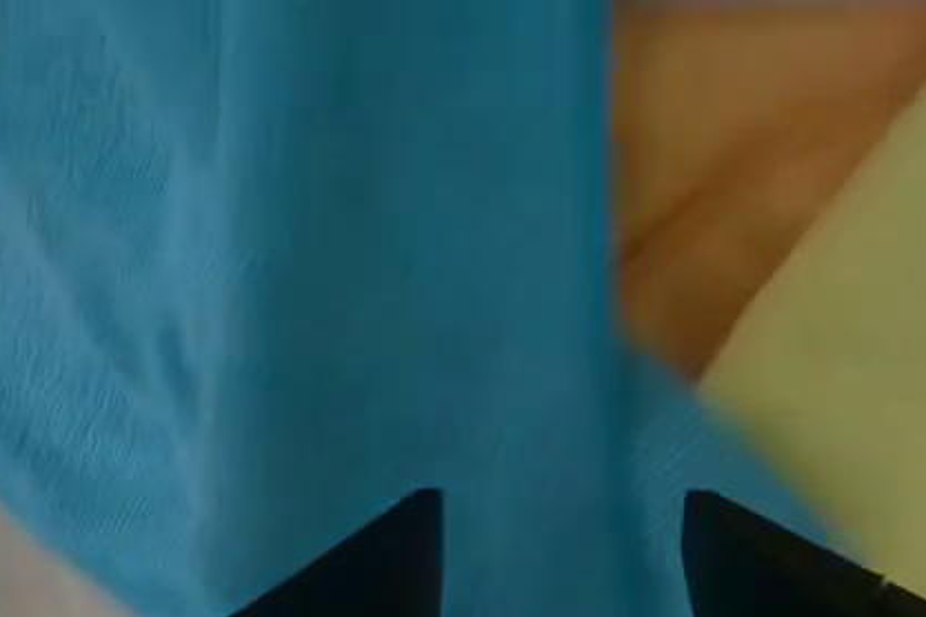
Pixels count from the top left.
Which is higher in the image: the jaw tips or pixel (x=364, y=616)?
the jaw tips
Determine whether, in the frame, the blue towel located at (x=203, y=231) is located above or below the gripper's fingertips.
above
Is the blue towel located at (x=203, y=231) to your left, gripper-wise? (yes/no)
yes
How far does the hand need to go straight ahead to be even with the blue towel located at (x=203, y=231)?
8.2 cm
